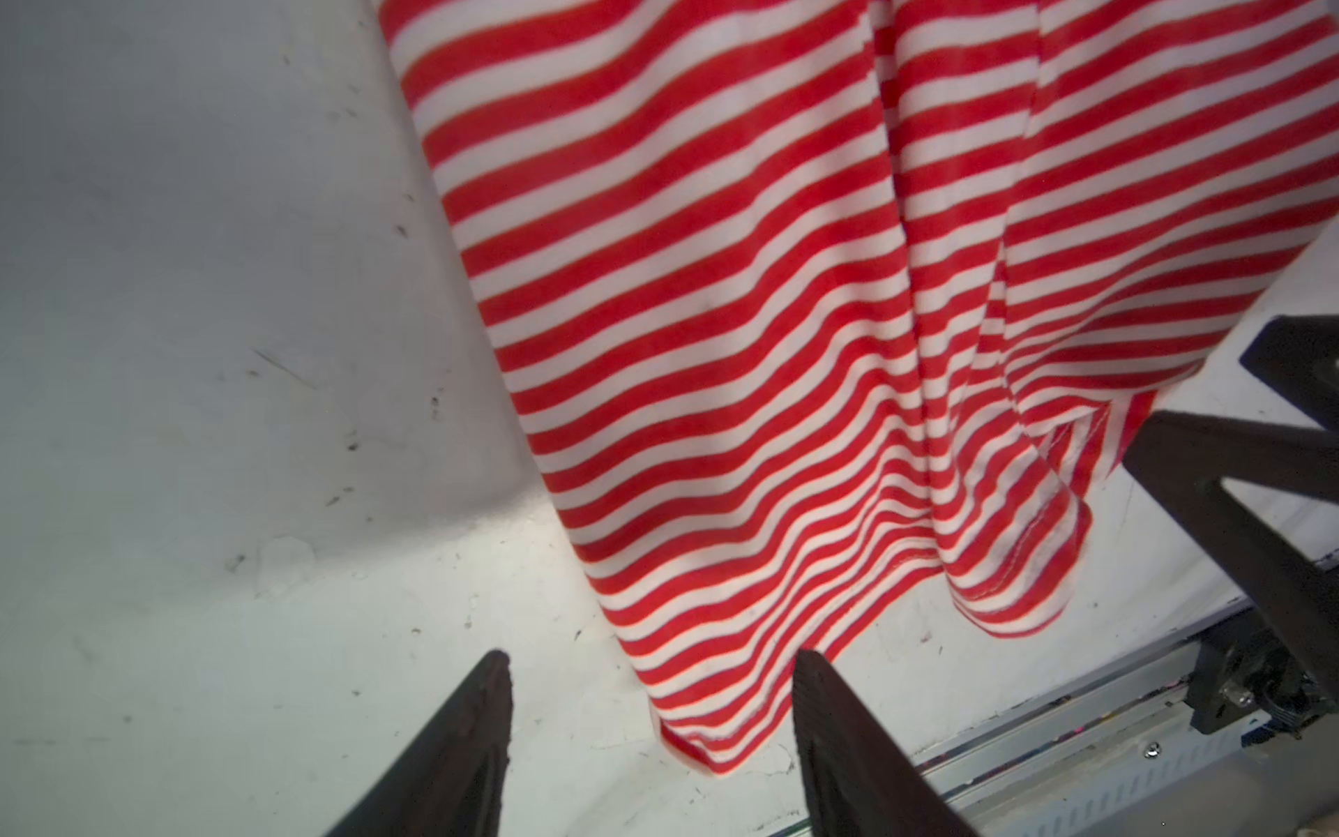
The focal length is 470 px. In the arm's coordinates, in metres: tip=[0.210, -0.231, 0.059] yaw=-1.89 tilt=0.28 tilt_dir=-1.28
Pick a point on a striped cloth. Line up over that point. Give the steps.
Striped cloth: at (858, 251)
Where the gripper would land: (632, 607)
Offset right in the image ≈ 0.051 m
Offset up in the image ≈ 0.077 m
Image right, in the arm's axes = (cos(yaw), sin(yaw)) = (cos(-1.89), sin(-1.89)) = (-0.314, -0.949)
Image up, in the arm's axes = (-sin(yaw), cos(yaw)) = (0.949, -0.314)
Move = offset right * image right + offset up * image up = 0.051 * (-0.314, -0.949) + 0.077 * (0.949, -0.314) = (0.057, -0.073) m
Target = tip + move = (0.210, -0.231) + (0.057, -0.073) = (0.267, -0.304) m
Length of the move = sqrt(0.057^2 + (-0.073)^2) = 0.093 m
Lined up already (within 0.02 m)? 0.093 >= 0.02, so no
